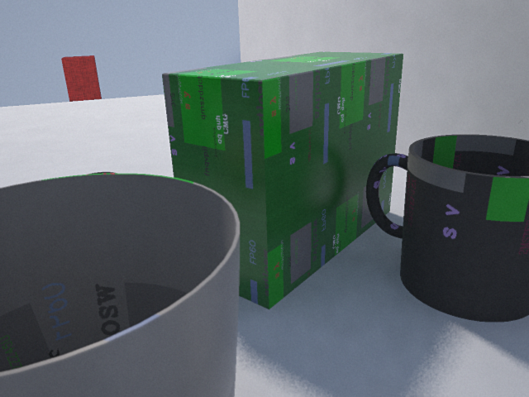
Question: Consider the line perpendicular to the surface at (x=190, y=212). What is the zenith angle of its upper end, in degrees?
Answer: 87

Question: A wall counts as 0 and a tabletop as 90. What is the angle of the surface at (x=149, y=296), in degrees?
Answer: 5

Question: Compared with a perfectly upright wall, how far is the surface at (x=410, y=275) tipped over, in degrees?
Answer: 2

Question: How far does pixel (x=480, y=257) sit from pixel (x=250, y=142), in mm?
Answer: 151

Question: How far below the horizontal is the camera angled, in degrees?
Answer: 22

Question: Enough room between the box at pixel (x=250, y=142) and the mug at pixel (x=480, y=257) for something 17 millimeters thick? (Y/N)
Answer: N

